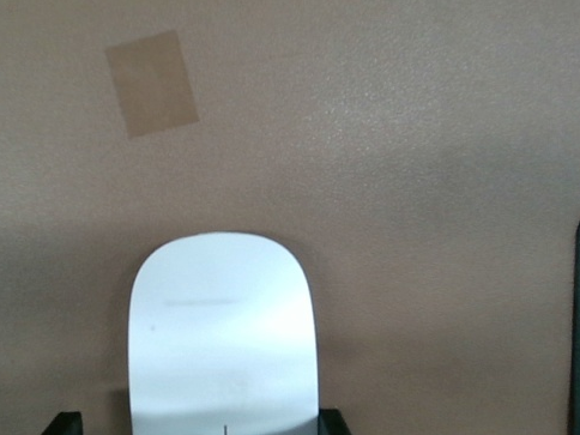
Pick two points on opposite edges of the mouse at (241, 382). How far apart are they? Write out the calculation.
Actual size ≈ 5.6 cm
Edge pixels: (130, 382), (318, 382)
Apparent size = 318 - 130 = 188 px
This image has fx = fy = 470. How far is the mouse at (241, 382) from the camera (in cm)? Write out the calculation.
Depth = focal length × actual size / apparent size = 470 × 5.6 / 188 = 14.0 cm
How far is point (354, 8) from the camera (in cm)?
14.8
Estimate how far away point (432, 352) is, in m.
0.16
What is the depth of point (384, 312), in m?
0.16
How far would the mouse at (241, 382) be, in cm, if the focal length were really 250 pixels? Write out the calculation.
Depth = focal length × actual size / apparent size = 250 × 5.6 / 188 = 7.4 cm
